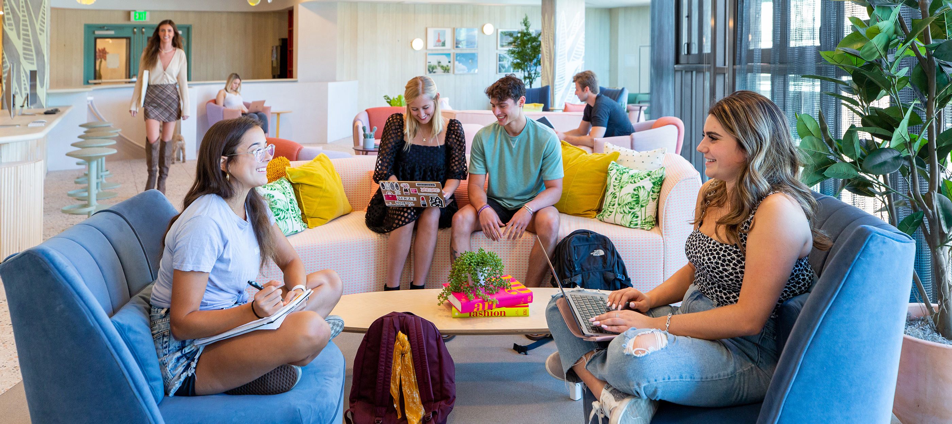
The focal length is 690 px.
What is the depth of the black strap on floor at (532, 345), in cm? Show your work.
Endpoints: (512, 348), (553, 338)
Physical span ≈ 19.6 cm
Apparent span = √((553 - 512)² + (348 - 338)²) = 42 px
Depth = focal length · physical span / apparent span = 690 · 19.6 / 42 = 322.0 cm
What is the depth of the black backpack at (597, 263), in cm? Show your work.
Endpoints: (553, 263), (625, 264)
Physical span ≈ 34.7 cm
Apparent span = √((625 - 553)² + (264 - 263)²) = 72 px
Depth = focal length · physical span / apparent span = 690 · 34.7 / 72 = 332.5 cm
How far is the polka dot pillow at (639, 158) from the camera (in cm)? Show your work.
Endpoints: (603, 153), (664, 158)
Physical span ≈ 34.3 cm
Apparent span = √((664 - 603)² + (158 - 153)²) = 61 px
Depth = focal length · physical span / apparent span = 690 · 34.3 / 61 = 388.0 cm
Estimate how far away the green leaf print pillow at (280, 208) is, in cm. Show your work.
Endpoints: (271, 182), (292, 234)
Physical span ≈ 28.6 cm
Apparent span = √((292 - 271)² + (234 - 182)²) = 56 px
Depth = focal length · physical span / apparent span = 690 · 28.6 / 56 = 352.4 cm
